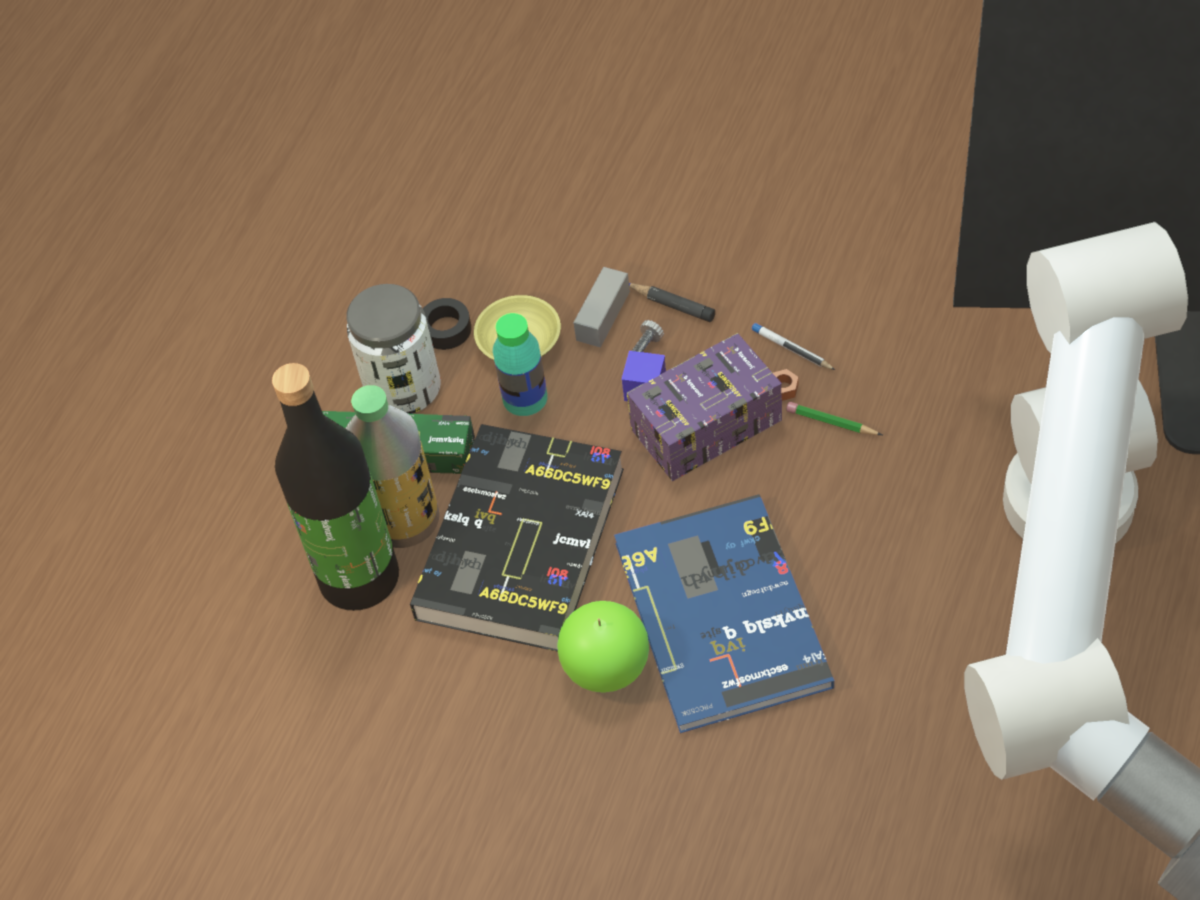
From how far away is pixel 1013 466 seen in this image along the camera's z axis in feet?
5.901

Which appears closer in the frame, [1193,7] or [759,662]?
[1193,7]

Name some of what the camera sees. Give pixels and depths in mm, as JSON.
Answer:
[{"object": "pencil", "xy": [830, 419], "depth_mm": 1877}, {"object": "box", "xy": [705, 406], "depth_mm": 1834}]

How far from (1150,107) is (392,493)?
2.375 ft

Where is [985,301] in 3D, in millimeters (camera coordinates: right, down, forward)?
(351, -135, 1802)

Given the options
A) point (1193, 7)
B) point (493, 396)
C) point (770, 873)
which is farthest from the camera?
point (493, 396)

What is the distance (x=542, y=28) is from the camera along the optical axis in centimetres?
223.2

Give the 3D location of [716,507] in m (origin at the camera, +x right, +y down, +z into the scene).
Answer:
(0.107, 0.053, 1.823)

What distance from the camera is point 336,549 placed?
172.3 cm

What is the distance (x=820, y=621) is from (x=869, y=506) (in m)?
0.131

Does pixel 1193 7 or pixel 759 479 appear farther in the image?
pixel 759 479

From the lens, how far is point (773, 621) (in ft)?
5.738

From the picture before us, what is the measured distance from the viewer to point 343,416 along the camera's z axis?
74.54 inches

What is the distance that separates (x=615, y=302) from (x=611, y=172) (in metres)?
0.198

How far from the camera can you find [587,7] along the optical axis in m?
2.246

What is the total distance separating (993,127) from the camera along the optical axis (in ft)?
5.321

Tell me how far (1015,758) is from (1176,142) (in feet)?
1.730

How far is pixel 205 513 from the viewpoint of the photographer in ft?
6.182
